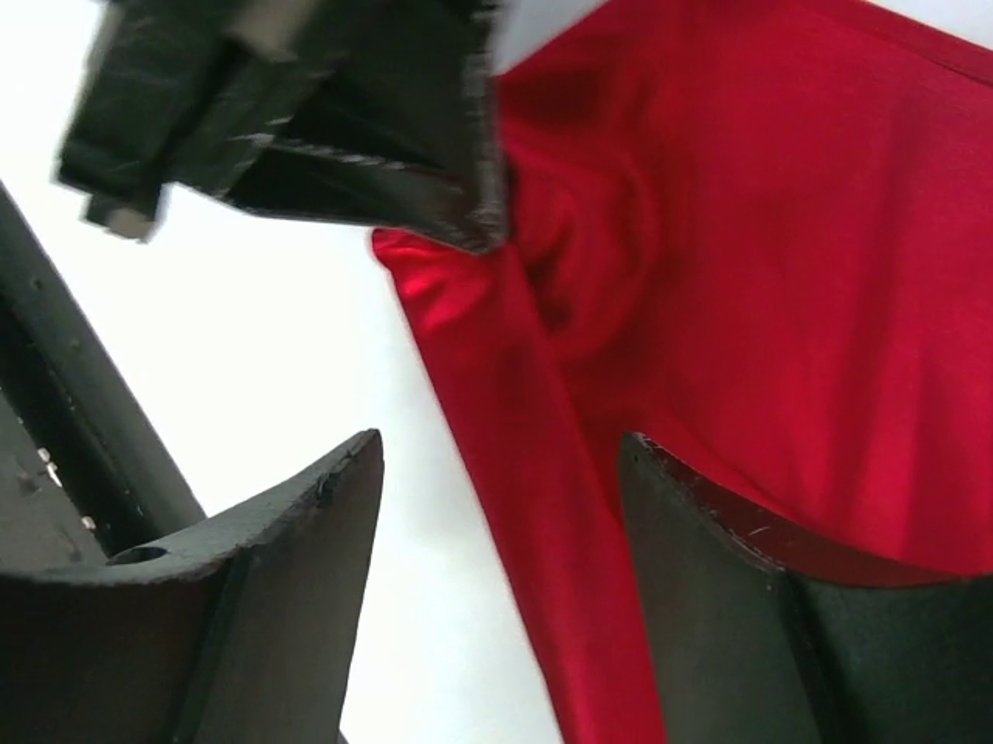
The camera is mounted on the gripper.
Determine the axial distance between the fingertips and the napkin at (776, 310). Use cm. 5.8 centimetres.
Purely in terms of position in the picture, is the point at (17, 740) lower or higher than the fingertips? Lower.
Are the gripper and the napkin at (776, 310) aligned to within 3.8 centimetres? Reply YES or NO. NO.
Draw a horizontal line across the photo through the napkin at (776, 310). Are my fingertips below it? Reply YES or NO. YES.
